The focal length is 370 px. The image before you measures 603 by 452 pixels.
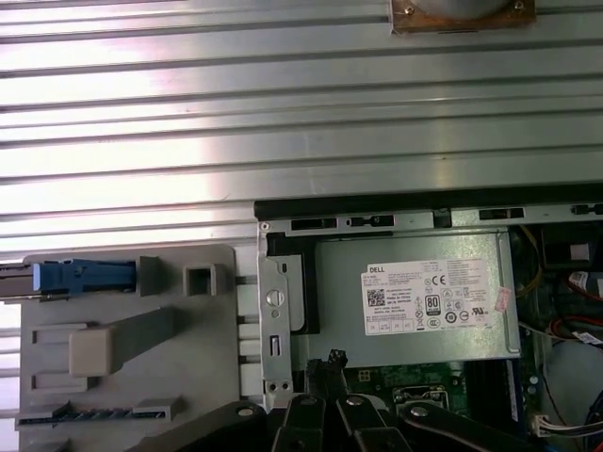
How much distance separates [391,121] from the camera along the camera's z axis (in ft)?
1.30

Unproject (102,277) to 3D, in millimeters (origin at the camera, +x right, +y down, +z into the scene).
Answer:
(-155, 37, 288)

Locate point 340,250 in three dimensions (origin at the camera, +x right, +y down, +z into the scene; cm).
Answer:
(2.3, 1.3, 22.5)

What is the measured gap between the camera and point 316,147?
1.297 feet

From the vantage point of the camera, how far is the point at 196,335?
1.215 feet

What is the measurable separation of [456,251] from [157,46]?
1.239 feet

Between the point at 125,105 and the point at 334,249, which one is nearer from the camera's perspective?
the point at 334,249

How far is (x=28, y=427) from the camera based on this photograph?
33.9cm

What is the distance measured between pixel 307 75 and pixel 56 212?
0.30 meters

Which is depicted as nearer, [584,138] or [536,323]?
[536,323]

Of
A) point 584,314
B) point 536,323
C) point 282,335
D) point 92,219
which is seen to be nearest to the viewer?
point 282,335

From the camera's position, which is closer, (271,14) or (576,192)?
(576,192)

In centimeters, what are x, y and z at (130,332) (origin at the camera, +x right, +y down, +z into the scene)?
(-12.4, 7.5, 26.9)

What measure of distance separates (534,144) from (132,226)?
1.428 feet

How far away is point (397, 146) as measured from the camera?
1.296 feet

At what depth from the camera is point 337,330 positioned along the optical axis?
22.1 cm

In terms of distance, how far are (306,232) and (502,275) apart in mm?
122

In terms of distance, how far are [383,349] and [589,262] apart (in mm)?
139

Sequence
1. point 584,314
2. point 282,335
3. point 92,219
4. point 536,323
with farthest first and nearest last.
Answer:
point 92,219
point 536,323
point 584,314
point 282,335

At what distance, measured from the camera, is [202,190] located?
391mm

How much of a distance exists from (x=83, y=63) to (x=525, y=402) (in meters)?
0.56

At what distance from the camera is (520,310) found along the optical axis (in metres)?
0.36

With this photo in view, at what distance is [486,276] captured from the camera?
22.4cm
